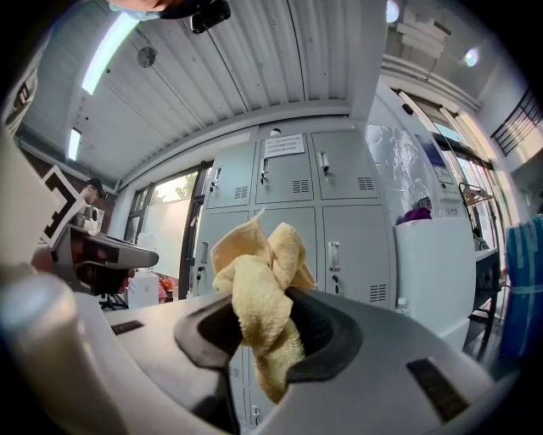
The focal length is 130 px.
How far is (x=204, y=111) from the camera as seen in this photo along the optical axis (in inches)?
50.47

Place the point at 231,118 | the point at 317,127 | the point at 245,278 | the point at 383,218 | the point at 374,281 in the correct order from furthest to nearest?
the point at 231,118, the point at 317,127, the point at 383,218, the point at 374,281, the point at 245,278

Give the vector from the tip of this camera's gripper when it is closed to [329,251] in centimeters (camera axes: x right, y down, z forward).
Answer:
(22.4, 6.0, 33.7)

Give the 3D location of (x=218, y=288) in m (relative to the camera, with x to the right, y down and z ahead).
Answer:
(-0.049, 0.062, 0.106)

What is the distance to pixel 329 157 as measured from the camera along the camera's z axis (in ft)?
1.81

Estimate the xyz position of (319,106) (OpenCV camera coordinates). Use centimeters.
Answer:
(55.4, -131.5, 112.6)

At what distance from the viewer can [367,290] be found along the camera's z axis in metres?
0.36

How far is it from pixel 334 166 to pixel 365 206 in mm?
228

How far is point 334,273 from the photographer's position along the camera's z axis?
16.44 inches

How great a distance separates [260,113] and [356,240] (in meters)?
1.70

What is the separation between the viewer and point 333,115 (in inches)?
46.92

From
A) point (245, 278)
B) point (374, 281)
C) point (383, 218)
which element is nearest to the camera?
point (245, 278)

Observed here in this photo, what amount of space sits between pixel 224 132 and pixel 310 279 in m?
1.95

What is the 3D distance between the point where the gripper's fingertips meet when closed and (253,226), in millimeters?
49

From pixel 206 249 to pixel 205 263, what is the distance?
0.229 ft

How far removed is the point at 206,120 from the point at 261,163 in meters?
1.61

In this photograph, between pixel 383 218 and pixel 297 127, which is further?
pixel 297 127

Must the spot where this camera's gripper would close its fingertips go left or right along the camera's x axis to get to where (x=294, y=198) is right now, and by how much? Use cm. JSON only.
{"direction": "right", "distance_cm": 10.9}

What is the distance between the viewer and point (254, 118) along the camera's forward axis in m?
1.30

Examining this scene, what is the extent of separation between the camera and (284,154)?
2.021ft

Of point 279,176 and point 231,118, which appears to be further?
point 231,118

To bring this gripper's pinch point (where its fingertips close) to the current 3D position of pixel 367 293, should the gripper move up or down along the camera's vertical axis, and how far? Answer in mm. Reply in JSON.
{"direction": "down", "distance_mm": 208}

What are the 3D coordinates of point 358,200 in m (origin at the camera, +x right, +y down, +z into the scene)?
(0.360, -0.088, 0.465)

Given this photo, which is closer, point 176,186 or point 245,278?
point 245,278

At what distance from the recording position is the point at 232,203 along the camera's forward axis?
0.61m

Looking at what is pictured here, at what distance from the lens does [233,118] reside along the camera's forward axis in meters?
1.40

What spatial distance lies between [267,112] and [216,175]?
3.996 ft
